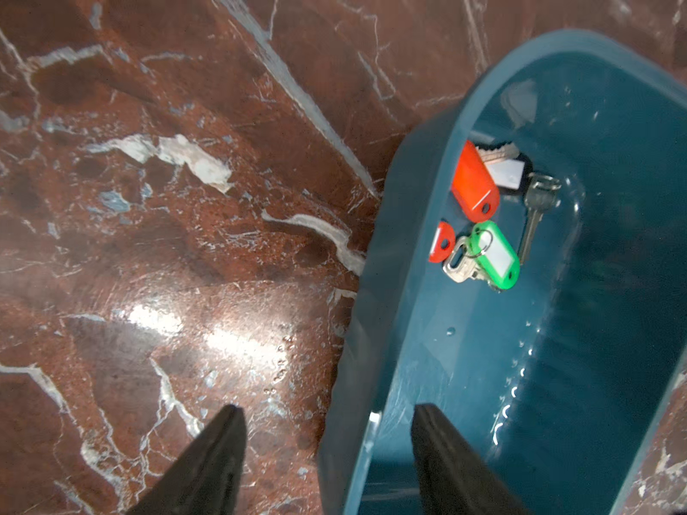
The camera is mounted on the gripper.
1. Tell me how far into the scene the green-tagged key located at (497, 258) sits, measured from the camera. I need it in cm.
The depth is 17.4cm.
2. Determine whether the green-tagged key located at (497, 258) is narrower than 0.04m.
Yep.
